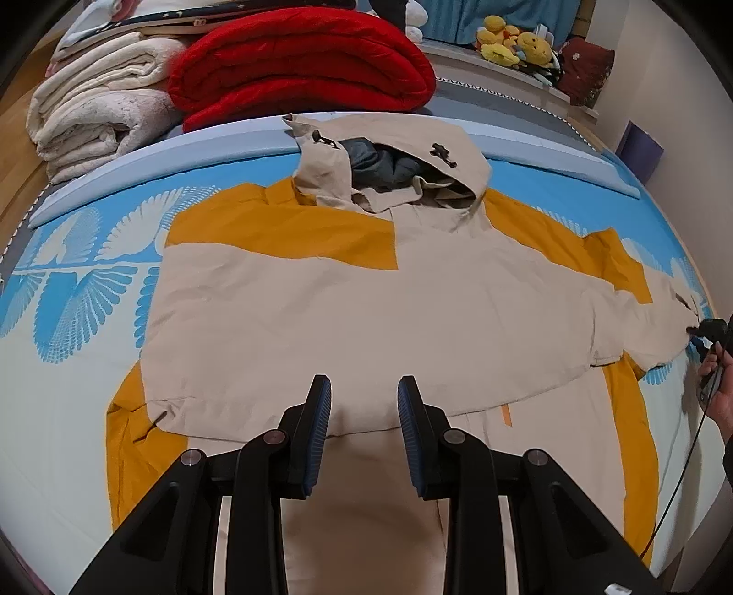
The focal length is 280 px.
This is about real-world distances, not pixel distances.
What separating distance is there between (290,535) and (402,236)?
0.294 metres

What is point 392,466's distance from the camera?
0.603ft

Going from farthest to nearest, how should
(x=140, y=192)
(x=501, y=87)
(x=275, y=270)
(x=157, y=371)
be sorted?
(x=501, y=87), (x=140, y=192), (x=275, y=270), (x=157, y=371)

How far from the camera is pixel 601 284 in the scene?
292 mm

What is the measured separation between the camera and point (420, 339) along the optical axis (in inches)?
9.37

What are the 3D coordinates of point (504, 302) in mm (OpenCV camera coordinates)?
(147, -9, 271)

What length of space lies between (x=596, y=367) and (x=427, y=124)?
384mm

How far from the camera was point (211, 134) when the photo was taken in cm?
39.2

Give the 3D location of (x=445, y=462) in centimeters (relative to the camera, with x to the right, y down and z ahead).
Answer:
(2.5, 4.6, 7.4)

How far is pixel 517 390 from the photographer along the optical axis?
22.1cm

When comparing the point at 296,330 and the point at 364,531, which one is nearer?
the point at 364,531

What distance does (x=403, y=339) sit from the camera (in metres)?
0.237

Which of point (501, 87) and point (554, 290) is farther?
point (501, 87)

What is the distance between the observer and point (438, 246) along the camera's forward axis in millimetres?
294

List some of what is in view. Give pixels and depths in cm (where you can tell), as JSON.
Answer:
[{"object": "bed", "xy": [68, 412]}, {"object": "hood", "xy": [390, 155], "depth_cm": 31.6}, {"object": "folded red blanket", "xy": [302, 63]}]

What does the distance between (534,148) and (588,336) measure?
494mm

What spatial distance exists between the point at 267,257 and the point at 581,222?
1.700 ft

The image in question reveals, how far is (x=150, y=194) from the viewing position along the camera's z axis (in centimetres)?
34.0
